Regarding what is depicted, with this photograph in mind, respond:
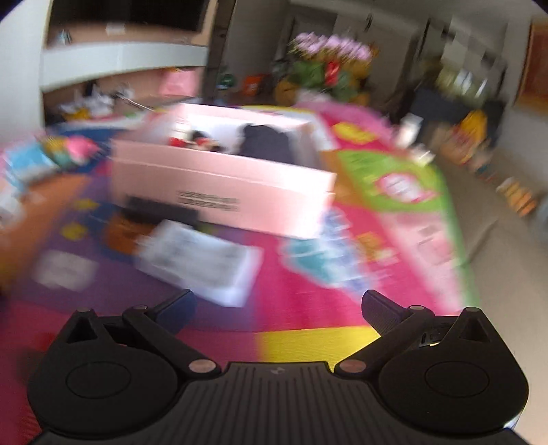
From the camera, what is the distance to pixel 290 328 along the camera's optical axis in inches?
6.27

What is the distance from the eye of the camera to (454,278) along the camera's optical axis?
0.855 feet

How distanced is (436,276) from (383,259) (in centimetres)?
7.5

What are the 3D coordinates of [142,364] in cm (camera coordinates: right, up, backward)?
(-3.5, -3.4, -5.2)

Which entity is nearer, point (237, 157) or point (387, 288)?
point (237, 157)

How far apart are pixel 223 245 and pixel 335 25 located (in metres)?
5.976

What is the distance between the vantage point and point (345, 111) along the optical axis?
0.752 meters

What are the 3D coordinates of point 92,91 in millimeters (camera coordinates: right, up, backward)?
(-1256, 946, -1194)

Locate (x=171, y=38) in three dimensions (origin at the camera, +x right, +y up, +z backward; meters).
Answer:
(-0.876, 1.597, -1.525)

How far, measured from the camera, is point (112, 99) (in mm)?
1411

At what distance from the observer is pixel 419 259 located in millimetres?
283

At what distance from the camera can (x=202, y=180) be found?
20.3 centimetres

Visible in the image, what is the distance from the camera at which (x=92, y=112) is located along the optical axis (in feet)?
3.887

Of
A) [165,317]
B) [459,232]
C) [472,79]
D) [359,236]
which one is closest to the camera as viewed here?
[165,317]

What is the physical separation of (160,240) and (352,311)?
15.8 cm

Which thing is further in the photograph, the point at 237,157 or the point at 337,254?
the point at 337,254

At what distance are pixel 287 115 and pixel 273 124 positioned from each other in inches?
10.51

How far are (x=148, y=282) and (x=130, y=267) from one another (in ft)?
0.072

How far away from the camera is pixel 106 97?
4.359ft

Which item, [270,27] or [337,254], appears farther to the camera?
[270,27]

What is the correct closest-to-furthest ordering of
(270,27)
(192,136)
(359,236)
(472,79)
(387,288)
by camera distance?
(387,288), (359,236), (192,136), (472,79), (270,27)

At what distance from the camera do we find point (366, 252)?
0.878 ft

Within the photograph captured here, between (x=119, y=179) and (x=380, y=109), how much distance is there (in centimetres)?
407.9
